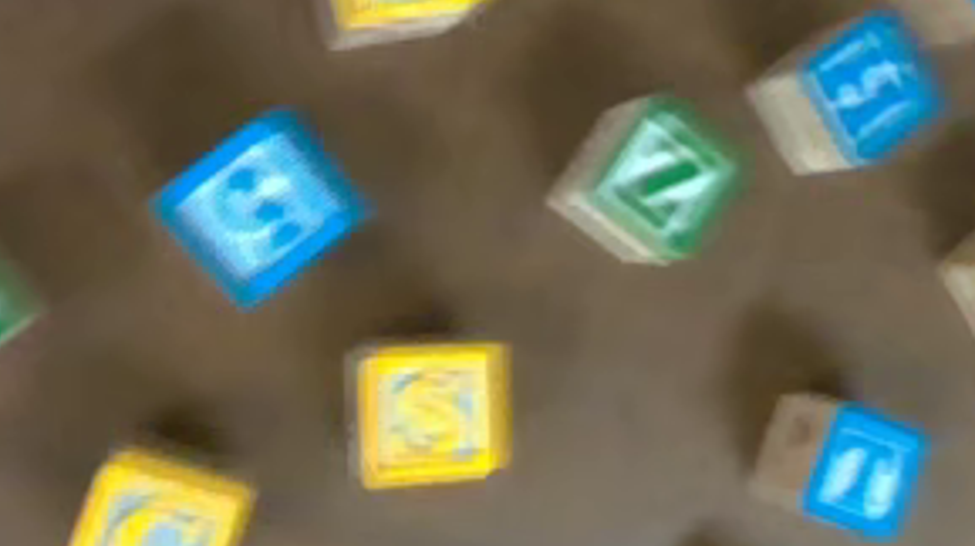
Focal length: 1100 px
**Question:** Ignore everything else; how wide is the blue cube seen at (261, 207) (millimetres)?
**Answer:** 35

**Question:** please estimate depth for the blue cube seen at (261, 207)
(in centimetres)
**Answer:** 23.6

